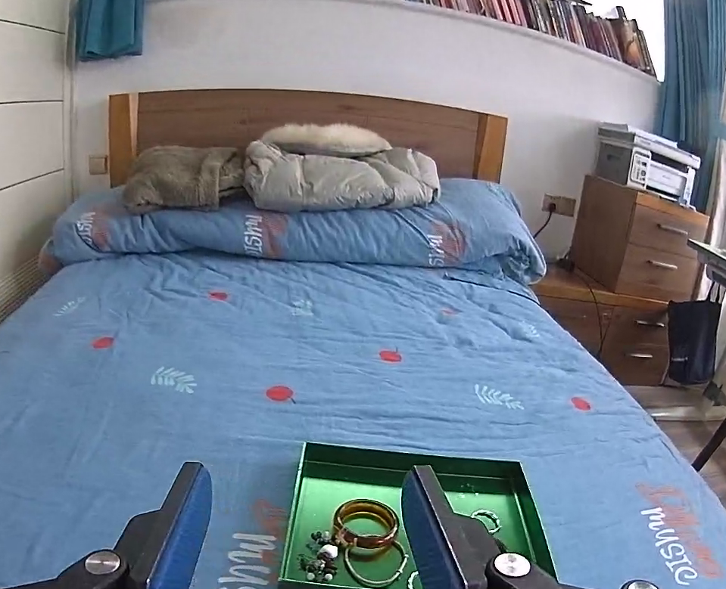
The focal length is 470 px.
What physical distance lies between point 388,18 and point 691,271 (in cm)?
165.1

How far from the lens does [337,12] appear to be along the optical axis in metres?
1.59

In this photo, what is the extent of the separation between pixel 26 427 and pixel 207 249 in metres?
0.90

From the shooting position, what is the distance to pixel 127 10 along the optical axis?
137.7cm

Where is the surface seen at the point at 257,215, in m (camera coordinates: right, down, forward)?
(-0.302, -0.235, 1.322)

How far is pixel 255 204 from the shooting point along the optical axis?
1.31m

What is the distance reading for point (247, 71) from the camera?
1626 mm

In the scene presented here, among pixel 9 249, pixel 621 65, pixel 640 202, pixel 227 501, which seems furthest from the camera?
pixel 621 65

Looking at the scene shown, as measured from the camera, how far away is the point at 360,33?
64.01 inches

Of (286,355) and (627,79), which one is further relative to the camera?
(627,79)

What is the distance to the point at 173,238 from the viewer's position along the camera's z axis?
1.28 m

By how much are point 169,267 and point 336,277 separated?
0.46 metres

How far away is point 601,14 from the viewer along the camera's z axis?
1.69m

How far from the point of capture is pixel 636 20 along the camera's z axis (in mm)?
1647

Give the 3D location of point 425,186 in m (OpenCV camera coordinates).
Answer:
(0.200, -0.344, 1.448)

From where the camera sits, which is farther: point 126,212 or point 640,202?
point 640,202

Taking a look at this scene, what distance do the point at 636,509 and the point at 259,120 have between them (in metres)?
1.67

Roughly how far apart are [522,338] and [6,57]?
177.1 cm

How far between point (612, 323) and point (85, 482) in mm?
1884

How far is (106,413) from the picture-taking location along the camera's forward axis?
2.004 feet

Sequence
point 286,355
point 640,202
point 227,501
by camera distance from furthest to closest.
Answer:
point 640,202 → point 286,355 → point 227,501

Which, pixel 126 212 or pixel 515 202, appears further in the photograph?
pixel 515 202

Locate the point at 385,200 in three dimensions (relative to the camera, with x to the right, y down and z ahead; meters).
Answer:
(0.071, -0.280, 1.378)
